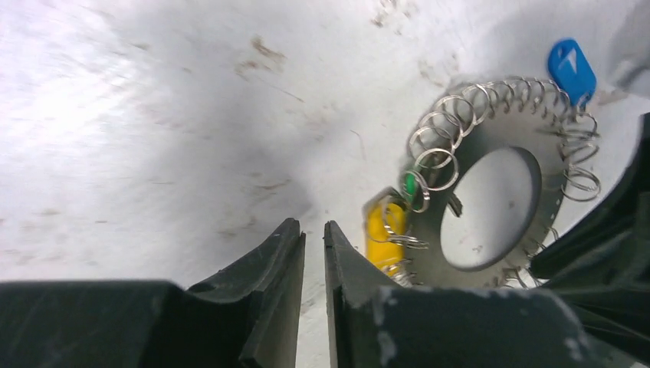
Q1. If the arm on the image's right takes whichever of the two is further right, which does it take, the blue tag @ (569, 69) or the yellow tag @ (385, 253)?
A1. the blue tag

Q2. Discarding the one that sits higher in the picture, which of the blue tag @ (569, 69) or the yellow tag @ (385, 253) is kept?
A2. the yellow tag

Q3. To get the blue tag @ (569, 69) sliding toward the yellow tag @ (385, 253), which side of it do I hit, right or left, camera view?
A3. right

